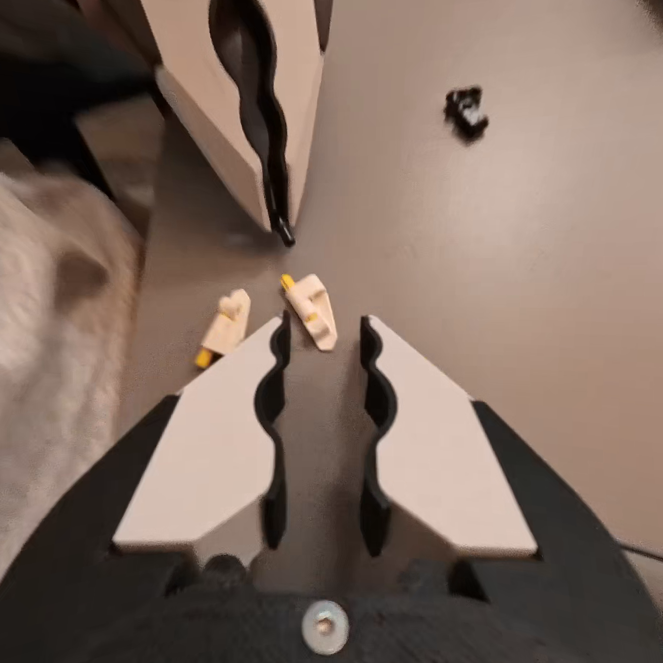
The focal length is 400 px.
(1) Which object lies further away from the lens, the spot at (344,521) or the spot at (3,242)?
Solution: the spot at (3,242)
(2) Relative to the camera, is the spot at (65,252) nearer than the spot at (220,633)?
Solution: no
(3) Is it more than 52 mm from the camera to the spot at (284,318)?
Solution: yes
(4) Depth estimate for the spot at (504,485), please.
Solution: 72 mm
(5) Measure the spot at (344,521) to the spot at (284,318), straight line.
Solution: 74 mm
(6) What's the camera's distance to the spot at (489,105)?
Solution: 195 mm
(7) Any idea how far the spot at (65,252) is from the spot at (504,485)?
Solution: 195 mm
